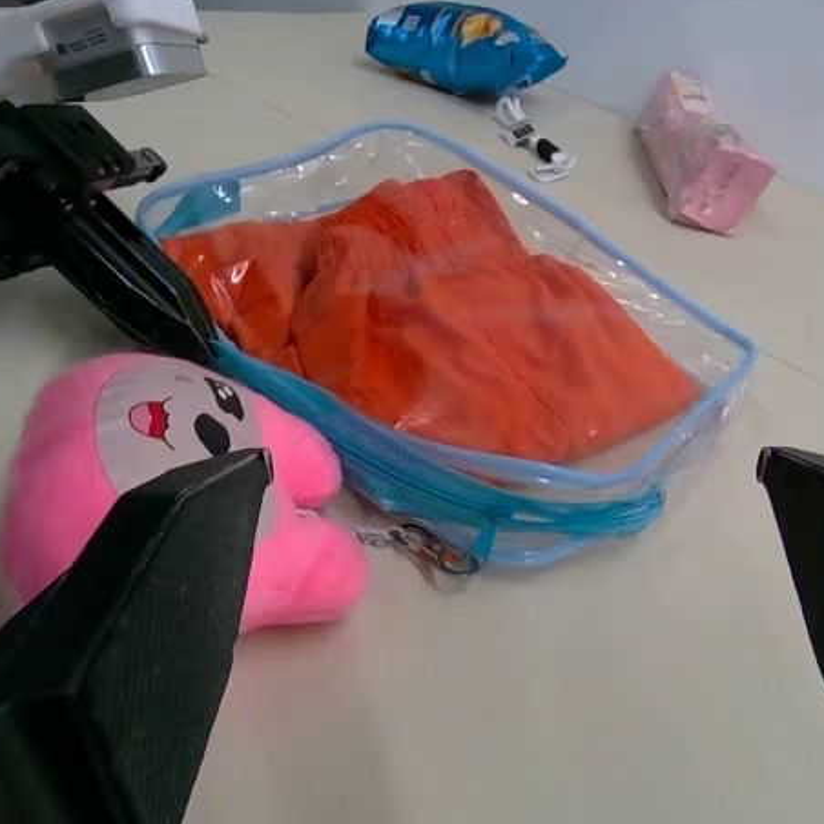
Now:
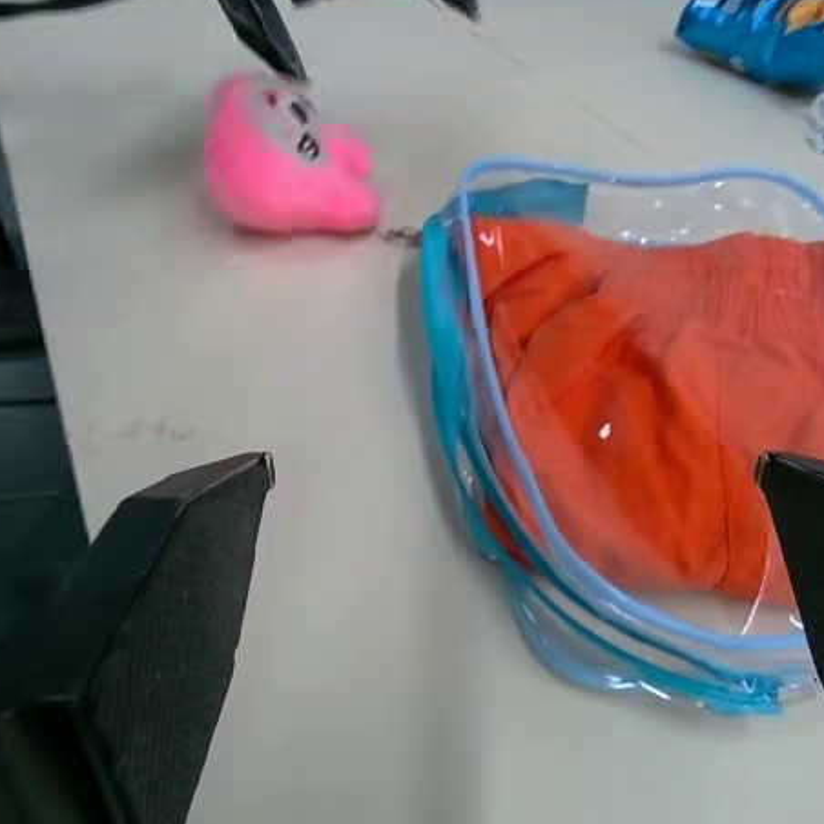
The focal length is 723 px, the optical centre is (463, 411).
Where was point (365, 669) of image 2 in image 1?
hidden
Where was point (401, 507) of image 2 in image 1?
hidden
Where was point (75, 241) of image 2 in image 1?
out of view
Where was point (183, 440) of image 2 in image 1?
out of view
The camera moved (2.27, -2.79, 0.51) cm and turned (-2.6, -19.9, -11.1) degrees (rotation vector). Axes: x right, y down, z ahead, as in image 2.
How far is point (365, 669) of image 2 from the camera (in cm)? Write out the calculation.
Match in image 1: hidden, so can't triangulate
Depth by eye ≈ 22.2 cm
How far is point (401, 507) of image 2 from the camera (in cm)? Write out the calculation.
Match in image 1: hidden, so can't triangulate
Depth by eye ≈ 26.6 cm
